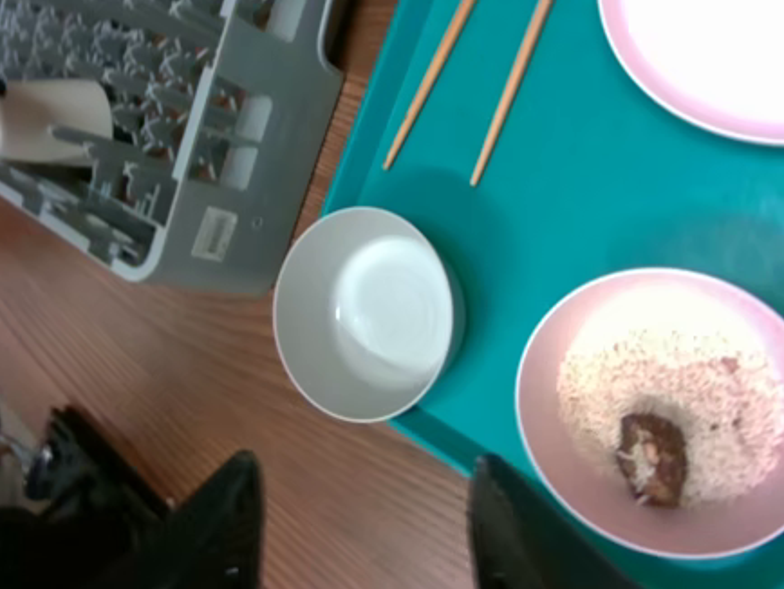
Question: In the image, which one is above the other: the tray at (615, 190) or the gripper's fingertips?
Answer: The tray at (615, 190)

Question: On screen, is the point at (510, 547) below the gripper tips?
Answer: Yes

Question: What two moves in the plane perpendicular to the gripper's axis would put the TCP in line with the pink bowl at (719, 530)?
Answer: 14.9 cm right, then 12.9 cm down

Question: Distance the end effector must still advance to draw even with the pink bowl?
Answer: Around 10.5 cm

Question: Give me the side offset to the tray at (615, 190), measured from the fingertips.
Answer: 12.9 cm right

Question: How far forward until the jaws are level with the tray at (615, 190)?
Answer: Around 22.1 cm

